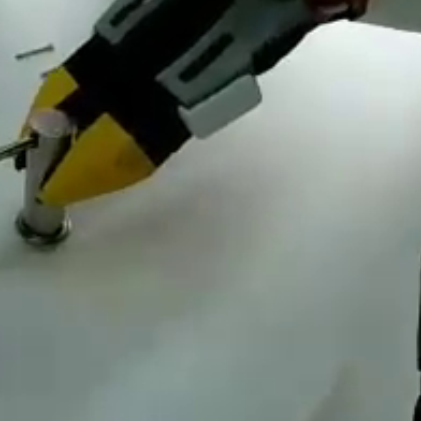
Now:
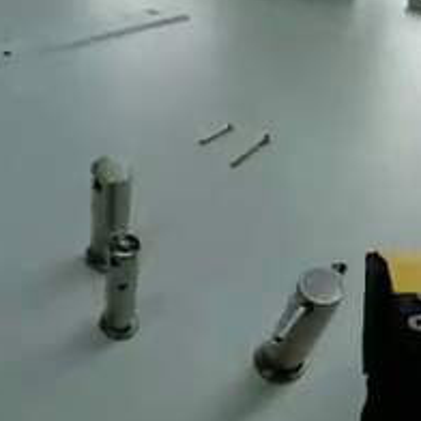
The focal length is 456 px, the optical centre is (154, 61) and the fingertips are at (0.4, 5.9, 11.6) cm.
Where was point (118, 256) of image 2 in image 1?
out of view
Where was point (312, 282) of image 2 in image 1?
[43, 125]
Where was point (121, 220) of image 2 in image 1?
out of view
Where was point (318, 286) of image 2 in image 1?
[44, 122]
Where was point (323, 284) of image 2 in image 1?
[48, 121]
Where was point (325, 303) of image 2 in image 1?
[50, 142]
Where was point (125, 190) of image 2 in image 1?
out of view
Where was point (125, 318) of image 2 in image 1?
out of view
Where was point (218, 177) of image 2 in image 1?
[28, 83]
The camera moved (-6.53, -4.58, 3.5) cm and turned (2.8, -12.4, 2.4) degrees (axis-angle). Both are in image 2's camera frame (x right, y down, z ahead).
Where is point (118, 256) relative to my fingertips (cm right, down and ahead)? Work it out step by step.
Same point in image 1: out of view, so can't triangulate
Depth: about 16.5 cm
Right of the camera: about -1.4 cm
Down from the camera: about 7.6 cm
From the fingertips = (right, down, depth) - fingertips = (-1.4, 7.6, 16.5) - (0.4, 5.9, 11.6) = (-1.8, 1.7, 4.9) cm
Between the fingers? no
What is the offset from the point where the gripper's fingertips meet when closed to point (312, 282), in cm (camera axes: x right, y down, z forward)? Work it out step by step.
Same point in image 1: (43, 125)
Lens distortion: too large to triangulate
Depth: about 15.3 cm
Right of the camera: about 6.0 cm
Down from the camera: about 8.5 cm
From the fingertips = (right, down, depth) - fingertips = (6.0, 8.5, 15.3) - (0.4, 5.9, 11.6) = (5.6, 2.6, 3.7) cm
Between the fingers? no
